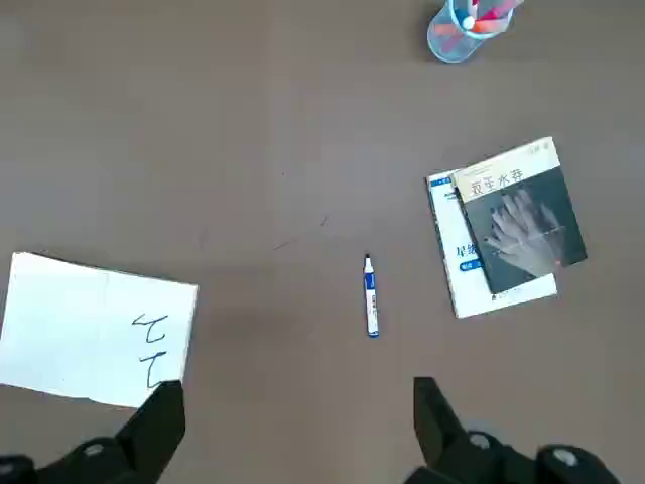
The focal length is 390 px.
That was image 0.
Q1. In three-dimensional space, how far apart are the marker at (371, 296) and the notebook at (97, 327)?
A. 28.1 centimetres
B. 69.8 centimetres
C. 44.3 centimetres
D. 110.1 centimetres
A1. C

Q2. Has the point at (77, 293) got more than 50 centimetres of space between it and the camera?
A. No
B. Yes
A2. B

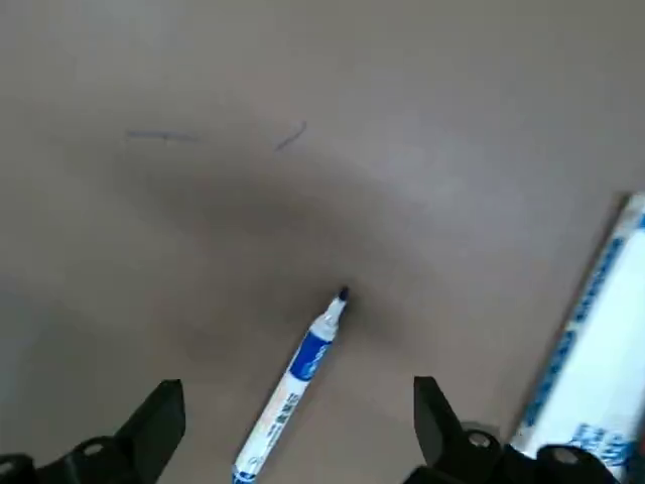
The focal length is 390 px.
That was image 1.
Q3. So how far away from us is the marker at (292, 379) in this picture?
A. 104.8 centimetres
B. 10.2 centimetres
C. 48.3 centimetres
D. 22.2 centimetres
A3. D

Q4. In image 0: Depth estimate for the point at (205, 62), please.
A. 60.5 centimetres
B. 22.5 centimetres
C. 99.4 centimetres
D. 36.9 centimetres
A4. A

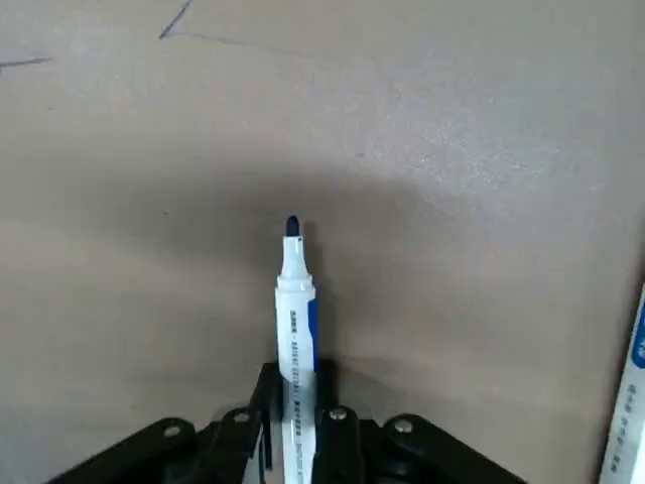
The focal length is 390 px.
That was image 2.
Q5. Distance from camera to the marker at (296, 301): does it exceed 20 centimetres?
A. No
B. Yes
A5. A

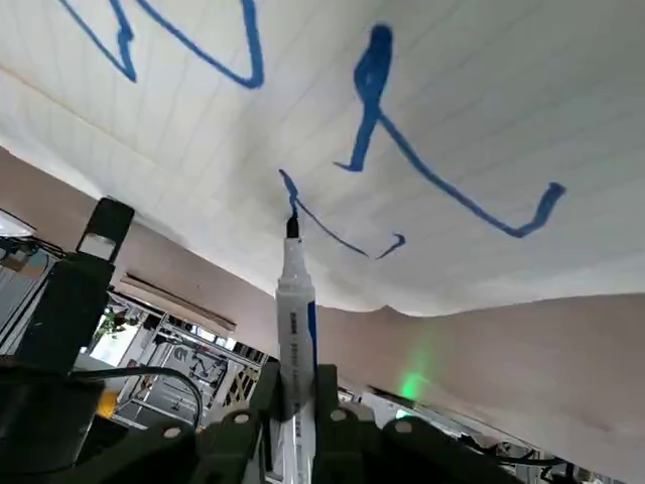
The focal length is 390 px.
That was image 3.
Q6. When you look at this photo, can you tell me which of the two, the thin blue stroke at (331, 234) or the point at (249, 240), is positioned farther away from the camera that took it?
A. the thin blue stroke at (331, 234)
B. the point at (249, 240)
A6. B

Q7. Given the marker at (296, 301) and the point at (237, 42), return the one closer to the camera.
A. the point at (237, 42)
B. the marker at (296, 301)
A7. A

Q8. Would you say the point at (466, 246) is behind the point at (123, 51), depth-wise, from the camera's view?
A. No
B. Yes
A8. B

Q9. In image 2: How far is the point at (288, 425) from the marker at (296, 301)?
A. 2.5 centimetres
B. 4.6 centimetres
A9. B

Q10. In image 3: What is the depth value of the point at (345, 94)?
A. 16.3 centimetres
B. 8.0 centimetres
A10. B

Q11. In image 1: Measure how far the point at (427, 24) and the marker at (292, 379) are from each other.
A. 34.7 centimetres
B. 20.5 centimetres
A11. B

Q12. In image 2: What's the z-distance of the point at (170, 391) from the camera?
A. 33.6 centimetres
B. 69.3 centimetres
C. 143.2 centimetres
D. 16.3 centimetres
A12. D

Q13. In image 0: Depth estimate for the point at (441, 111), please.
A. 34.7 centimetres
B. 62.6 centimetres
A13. B

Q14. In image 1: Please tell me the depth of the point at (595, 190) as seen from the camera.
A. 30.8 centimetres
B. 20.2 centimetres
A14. B

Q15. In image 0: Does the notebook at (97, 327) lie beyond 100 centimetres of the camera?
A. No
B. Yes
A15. A

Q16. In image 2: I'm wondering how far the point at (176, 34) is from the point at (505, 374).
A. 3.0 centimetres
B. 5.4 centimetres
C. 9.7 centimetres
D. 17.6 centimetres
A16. D

